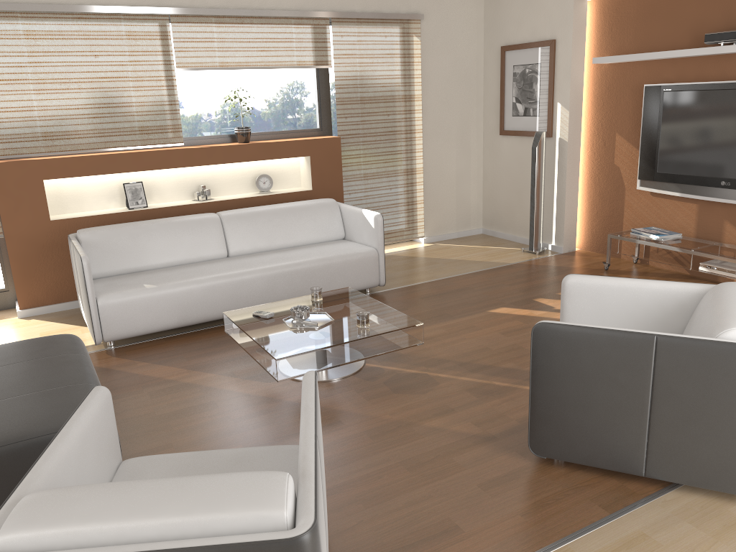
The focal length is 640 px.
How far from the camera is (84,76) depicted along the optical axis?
4.94 metres

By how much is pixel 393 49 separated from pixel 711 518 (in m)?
5.04

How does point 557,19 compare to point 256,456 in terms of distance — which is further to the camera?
point 557,19

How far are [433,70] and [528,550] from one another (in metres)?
5.24

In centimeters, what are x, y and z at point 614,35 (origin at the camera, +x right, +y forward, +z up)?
(217, 561, 212)

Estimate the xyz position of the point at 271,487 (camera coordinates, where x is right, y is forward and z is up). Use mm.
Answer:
(-223, 1468, -488)

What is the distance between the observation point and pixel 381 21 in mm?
6071

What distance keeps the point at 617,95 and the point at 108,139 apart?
14.4ft

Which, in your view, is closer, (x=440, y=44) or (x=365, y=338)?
(x=365, y=338)

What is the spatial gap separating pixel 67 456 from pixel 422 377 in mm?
2187

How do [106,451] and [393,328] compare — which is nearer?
[106,451]

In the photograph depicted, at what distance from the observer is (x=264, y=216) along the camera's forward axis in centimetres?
524

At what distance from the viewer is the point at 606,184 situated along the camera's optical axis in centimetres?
596

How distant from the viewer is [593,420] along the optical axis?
257cm

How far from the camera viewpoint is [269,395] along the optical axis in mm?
3502

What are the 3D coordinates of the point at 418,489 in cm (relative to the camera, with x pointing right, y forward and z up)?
(21, 262, -87)

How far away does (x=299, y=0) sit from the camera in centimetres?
566

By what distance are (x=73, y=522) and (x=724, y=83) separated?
5.11m

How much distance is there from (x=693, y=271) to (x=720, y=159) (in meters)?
0.96

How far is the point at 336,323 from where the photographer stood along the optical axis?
3702 mm

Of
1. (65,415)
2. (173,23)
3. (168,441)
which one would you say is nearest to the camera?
(65,415)

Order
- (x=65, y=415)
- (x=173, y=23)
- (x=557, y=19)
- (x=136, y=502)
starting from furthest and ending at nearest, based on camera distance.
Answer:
(x=557, y=19)
(x=173, y=23)
(x=65, y=415)
(x=136, y=502)

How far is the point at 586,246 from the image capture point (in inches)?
248
